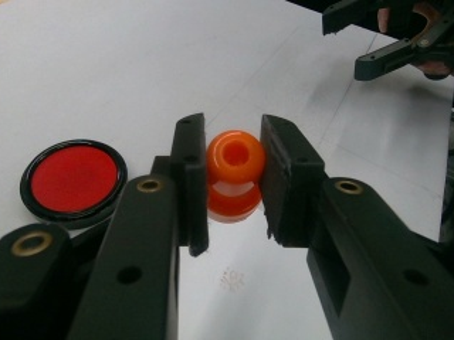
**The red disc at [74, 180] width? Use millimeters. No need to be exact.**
55

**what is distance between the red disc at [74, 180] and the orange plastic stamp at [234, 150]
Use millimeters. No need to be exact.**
142

